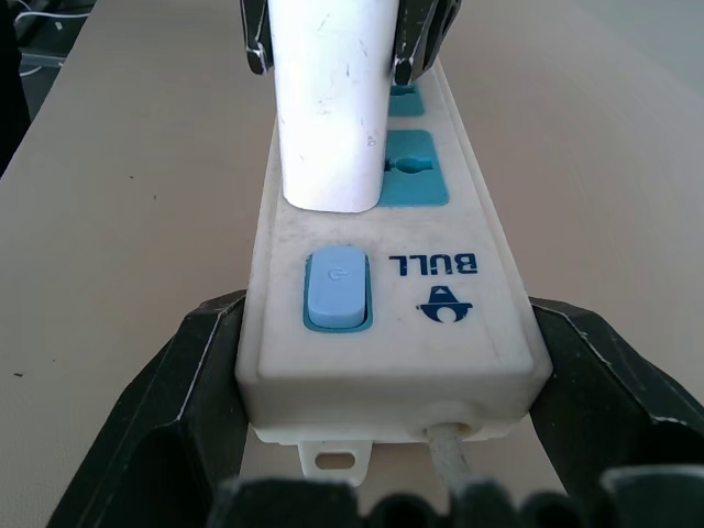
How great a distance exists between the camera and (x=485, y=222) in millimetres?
98

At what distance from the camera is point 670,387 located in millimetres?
61

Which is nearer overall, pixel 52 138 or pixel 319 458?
pixel 319 458

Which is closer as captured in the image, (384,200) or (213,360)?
(213,360)

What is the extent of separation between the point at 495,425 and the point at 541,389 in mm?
12

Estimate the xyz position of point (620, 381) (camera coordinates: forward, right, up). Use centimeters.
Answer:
(6.2, 4.0, -1.7)

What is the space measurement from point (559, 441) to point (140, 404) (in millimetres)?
68

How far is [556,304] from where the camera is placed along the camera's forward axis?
0.08 m

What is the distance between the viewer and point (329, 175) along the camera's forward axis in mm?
93

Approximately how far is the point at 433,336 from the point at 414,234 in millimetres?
26

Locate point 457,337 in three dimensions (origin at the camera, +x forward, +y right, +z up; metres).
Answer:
(0.078, 0.020, -0.013)

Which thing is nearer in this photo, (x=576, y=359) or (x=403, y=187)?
(x=576, y=359)

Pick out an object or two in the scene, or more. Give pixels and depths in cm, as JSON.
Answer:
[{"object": "blue switch", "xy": [332, 288], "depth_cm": 8.1}]

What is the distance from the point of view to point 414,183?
0.11 meters

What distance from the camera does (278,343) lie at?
0.08 meters

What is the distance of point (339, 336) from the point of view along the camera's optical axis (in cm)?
7.9

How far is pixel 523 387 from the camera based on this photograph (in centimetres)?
7.6

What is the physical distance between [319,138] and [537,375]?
0.06 meters
